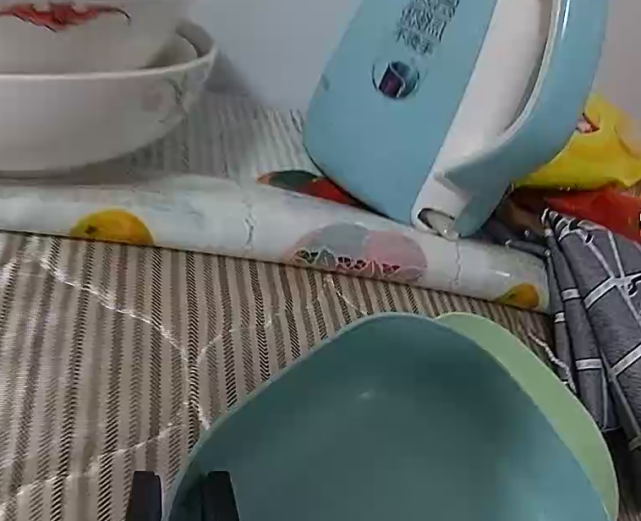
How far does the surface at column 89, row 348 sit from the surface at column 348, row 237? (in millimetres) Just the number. 138
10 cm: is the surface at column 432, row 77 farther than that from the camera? Yes.
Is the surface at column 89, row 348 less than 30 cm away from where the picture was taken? Yes.
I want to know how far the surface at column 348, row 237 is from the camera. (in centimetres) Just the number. 26.5
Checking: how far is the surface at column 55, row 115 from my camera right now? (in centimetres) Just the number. 18.3
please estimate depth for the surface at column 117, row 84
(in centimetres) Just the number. 18.8
